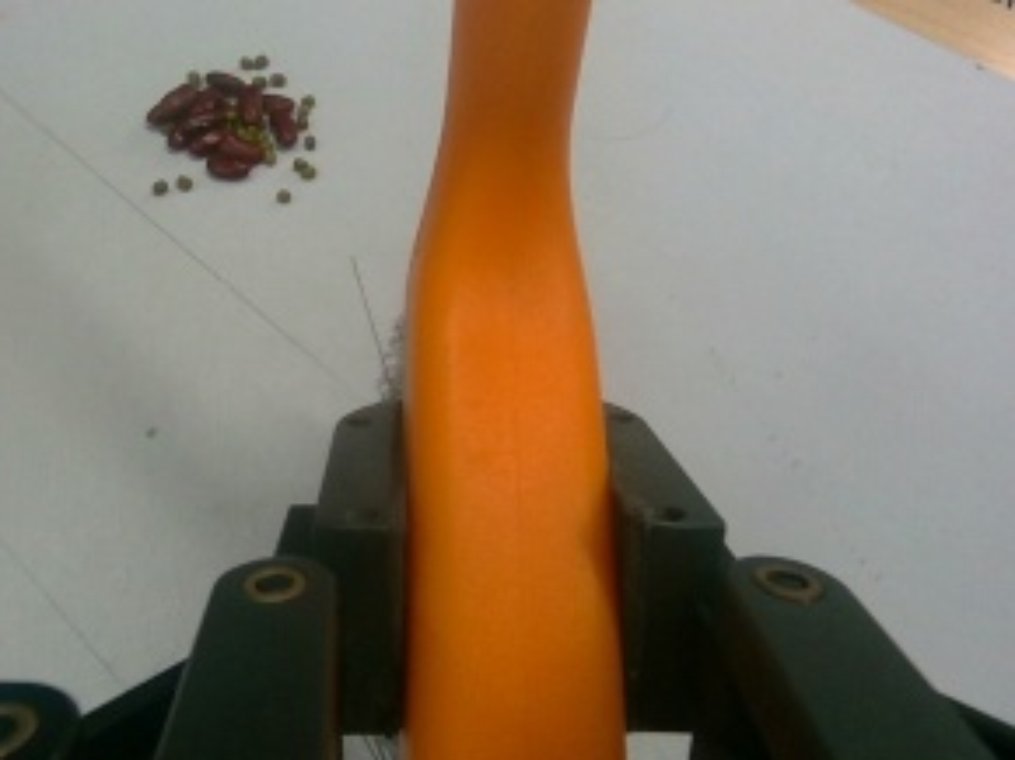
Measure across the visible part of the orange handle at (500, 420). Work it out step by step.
Real size ≈ 2.4 cm
Edges: (404, 420), (603, 420)
Size in the image = 603 − 404 = 199 px
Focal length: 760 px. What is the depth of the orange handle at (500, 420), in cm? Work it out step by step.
Distance from the camera = focal length × real size ÷ size in the image = 760 × 2.4 ÷ 199 = 9.2 cm
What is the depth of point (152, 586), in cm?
18.5
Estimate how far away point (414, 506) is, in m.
0.086
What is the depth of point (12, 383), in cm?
21.0
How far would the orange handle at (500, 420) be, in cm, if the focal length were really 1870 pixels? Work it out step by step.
Distance from the camera = focal length × real size ÷ size in the image = 1870 × 2.4 ÷ 199 = 22.6 cm
